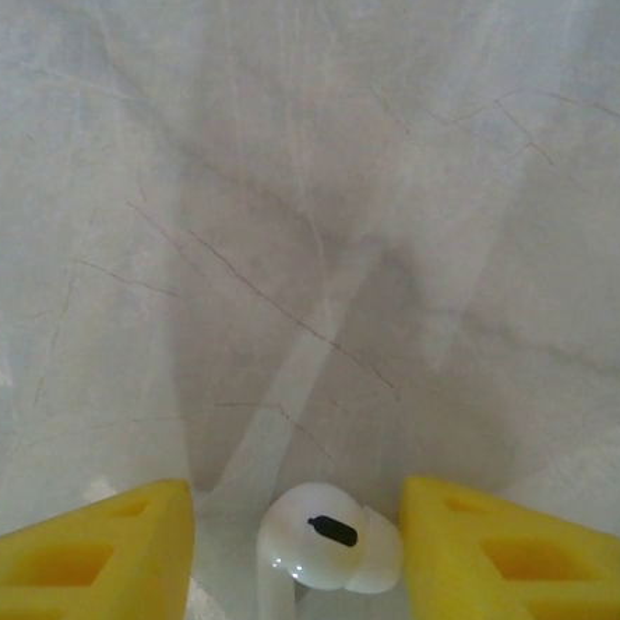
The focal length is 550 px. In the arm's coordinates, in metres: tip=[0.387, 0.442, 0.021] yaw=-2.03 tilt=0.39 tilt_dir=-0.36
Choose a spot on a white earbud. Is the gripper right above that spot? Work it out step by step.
White earbud: at (327, 542)
Going straight down, the gripper lands at: (294, 507)
Error right in the picture ~ 0.006 m
Error up in the picture ~ -0.003 m
Picture right, in the arm's axes = (cos(yaw), sin(yaw)) = (cos(-2.03), sin(-2.03)) = (-0.443, -0.896)
Picture up, in the arm's axes = (-sin(yaw), cos(yaw)) = (0.896, -0.443)
Move = error right * picture right + error up * picture up = 0.006 * (-0.443, -0.896) + (-0.003) * (0.896, -0.443) = (-0.005, -0.004) m
Target = tip + move = (0.387, 0.442) + (-0.005, -0.004) = (0.382, 0.438) m
Distance to move = sqrt((-0.005)**2 + (-0.004)**2) = 0.006 m
Lined up (within 0.02 m)? 0.006 < 0.02, so yes
